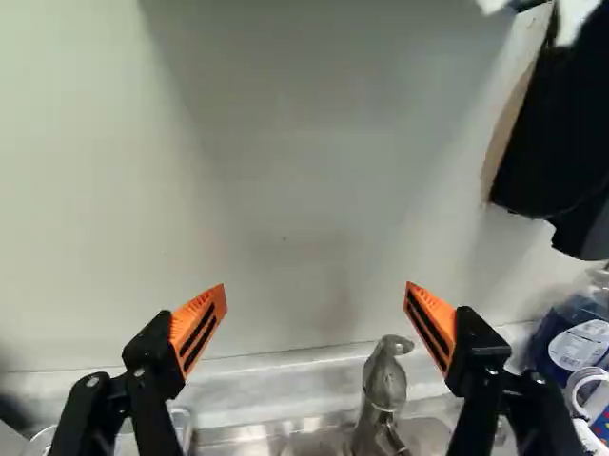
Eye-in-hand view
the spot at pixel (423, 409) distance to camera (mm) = 377
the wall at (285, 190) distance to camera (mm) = 240
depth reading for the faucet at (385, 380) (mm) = 237
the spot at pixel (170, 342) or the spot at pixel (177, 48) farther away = spot at pixel (177, 48)
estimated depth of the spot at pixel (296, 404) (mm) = 382
